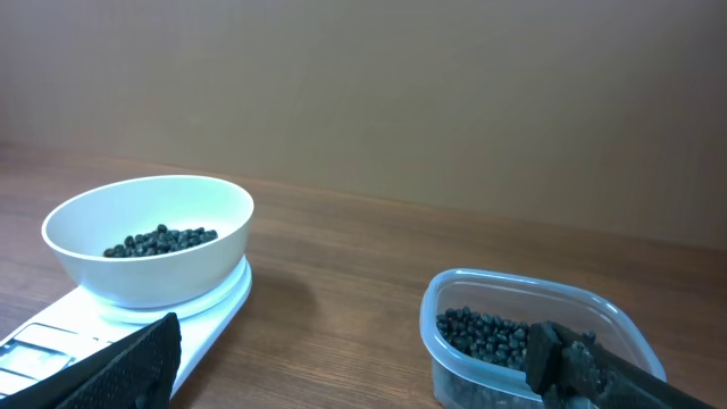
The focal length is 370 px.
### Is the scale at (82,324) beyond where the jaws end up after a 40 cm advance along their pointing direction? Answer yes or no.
no

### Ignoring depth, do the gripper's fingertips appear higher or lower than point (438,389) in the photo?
higher

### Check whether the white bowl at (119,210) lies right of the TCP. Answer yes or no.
no

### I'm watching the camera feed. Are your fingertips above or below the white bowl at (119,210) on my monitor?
below

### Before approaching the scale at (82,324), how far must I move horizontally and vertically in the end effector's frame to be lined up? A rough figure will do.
23 cm left and 15 cm down

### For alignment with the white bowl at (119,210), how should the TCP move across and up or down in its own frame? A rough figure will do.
25 cm left and 9 cm down

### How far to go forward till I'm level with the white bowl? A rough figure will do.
26 cm

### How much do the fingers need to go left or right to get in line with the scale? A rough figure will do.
23 cm left

